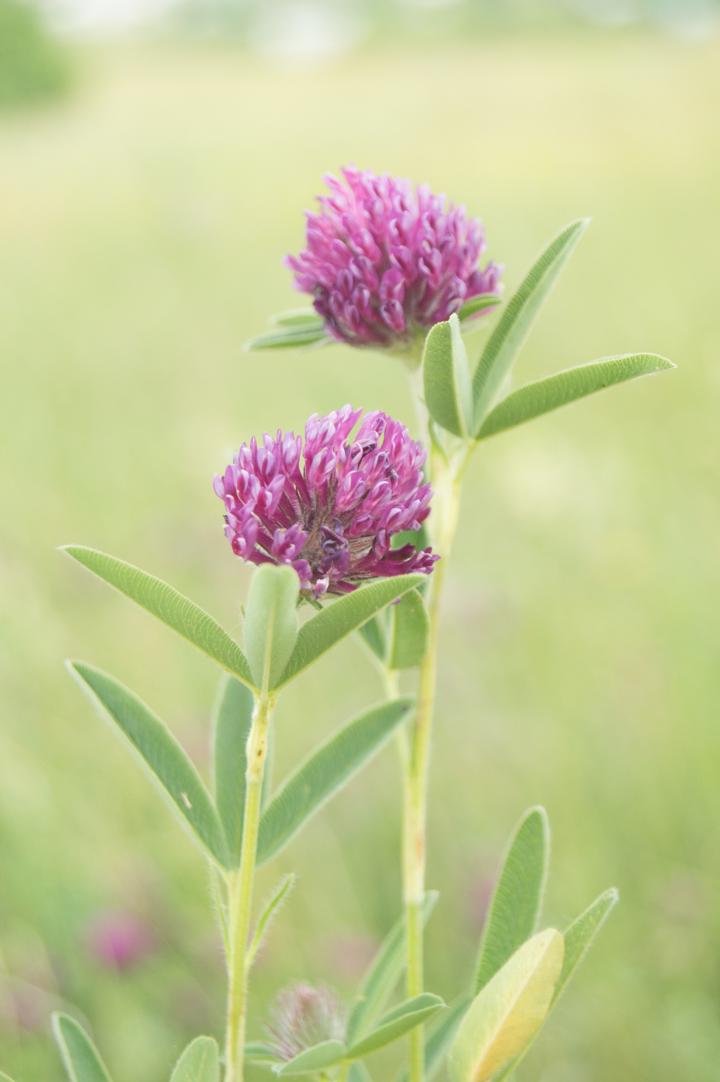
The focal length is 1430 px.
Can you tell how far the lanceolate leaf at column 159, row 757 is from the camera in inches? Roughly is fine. 8
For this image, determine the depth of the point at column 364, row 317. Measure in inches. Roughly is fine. 8
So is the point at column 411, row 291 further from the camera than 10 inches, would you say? No
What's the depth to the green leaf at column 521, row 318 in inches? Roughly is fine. 8
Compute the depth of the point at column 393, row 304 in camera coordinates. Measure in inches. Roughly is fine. 8
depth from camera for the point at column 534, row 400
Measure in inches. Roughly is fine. 8
